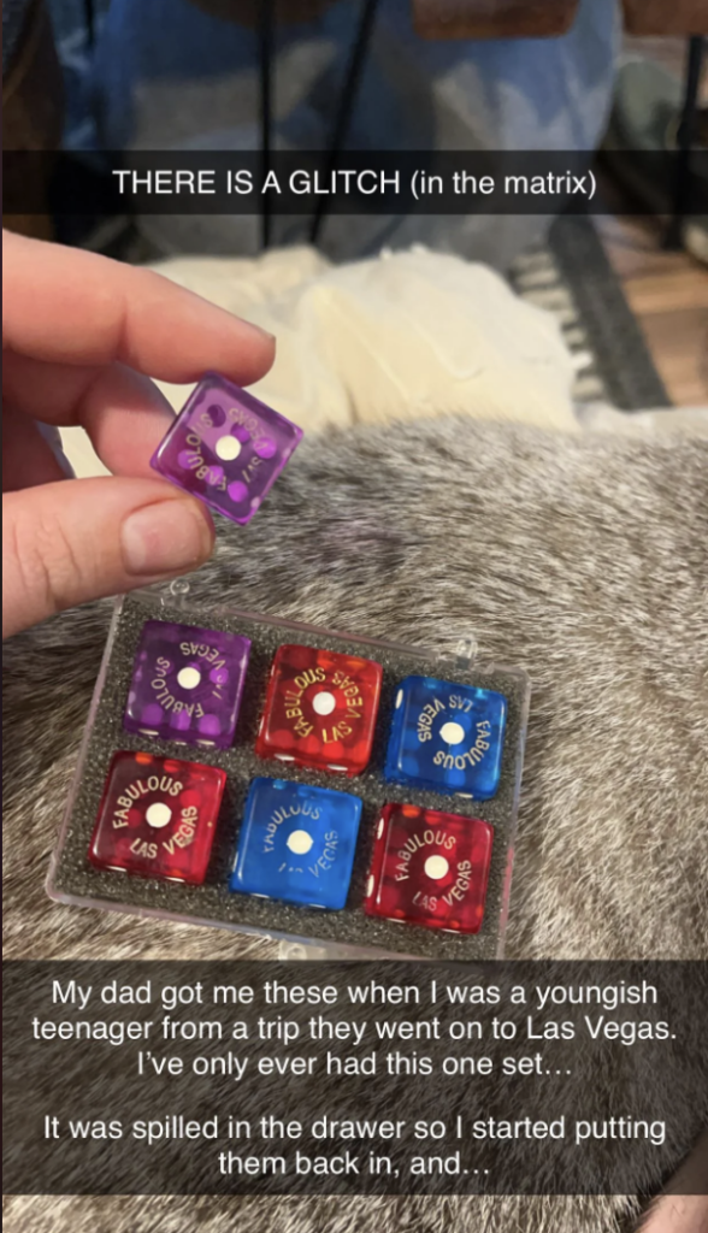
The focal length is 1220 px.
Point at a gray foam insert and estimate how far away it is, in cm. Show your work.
Location: (251, 767)
Opposite edges: (81, 771), (513, 826)
Size in the image = √((513 - 81)² + (826 - 771)²) = 435 px
Real size ≈ 6.1 cm
Distance = focal length × real size / size in the image = 1220 × 6.1 / 435 = 17.1 cm
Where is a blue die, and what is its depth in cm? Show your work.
Location: (296, 843)
Opposite edges: (284, 897), (310, 785)
Size in the image = √((310 - 284)² + (897 - 785)²) = 115 px
Real size ≈ 1.6 cm
Distance = focal length × real size / size in the image = 1220 × 1.6 / 115 = 17.0 cm
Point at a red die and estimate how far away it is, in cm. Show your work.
Location: (157, 818)
Opposite edges: (99, 868), (214, 767)
Size in the image = √((214 - 99)² + (868 - 767)²) = 153 px
Real size ≈ 2.1 cm
Distance = focal length × real size / size in the image = 1220 × 2.1 / 153 = 16.7 cm
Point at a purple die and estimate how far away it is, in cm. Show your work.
Location: (225, 448)
Opposite edges: (183, 407), (269, 490)
Size in the image = √((269 - 183)² + (490 - 407)²) = 120 px
Real size ≈ 1.5 cm
Distance = focal length × real size / size in the image = 1220 × 1.5 / 120 = 15.2 cm
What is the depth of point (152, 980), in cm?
17.0
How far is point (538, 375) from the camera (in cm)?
25.1
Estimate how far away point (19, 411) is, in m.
0.19
